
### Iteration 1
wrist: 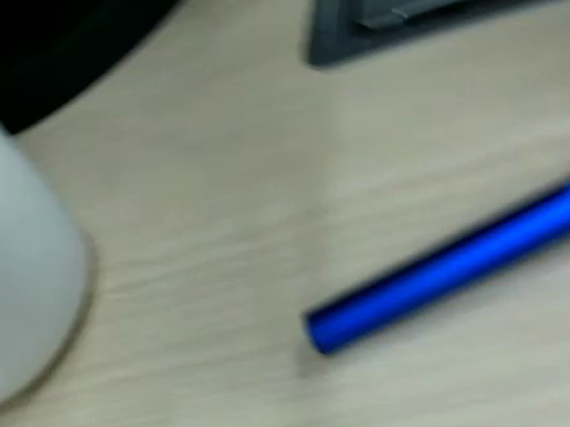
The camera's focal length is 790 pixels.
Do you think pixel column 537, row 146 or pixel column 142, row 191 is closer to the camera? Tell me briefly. That's pixel column 537, row 146.
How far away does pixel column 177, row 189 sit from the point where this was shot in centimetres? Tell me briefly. About 25.4 centimeters.
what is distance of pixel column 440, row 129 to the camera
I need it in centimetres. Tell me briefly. Somewhere near 19.9 centimeters.
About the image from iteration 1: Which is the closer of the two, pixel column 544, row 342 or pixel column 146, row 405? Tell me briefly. Pixel column 544, row 342, by the look of it.

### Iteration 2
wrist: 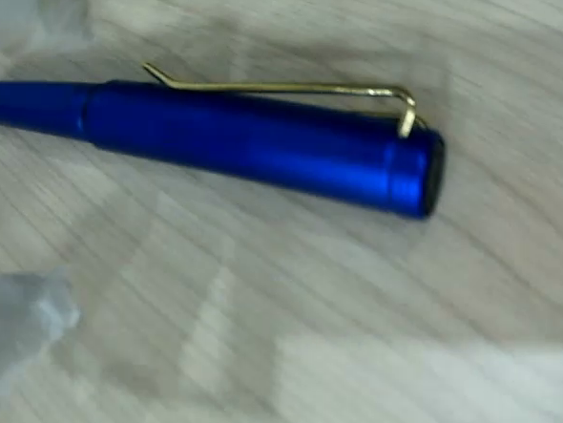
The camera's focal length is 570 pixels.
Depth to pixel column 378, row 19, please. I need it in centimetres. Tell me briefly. It's about 6.3 centimeters away.
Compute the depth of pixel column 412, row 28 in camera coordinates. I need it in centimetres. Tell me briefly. It's about 6.1 centimeters away.
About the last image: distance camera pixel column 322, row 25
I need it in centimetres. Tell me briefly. Looks like 6.7 centimeters.
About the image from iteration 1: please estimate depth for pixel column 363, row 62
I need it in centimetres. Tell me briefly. Depth: 23.0 centimeters.
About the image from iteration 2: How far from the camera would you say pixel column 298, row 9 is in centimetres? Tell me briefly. Around 6.9 centimeters.
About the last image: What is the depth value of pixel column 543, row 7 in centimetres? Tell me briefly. 5.4 centimeters or so.
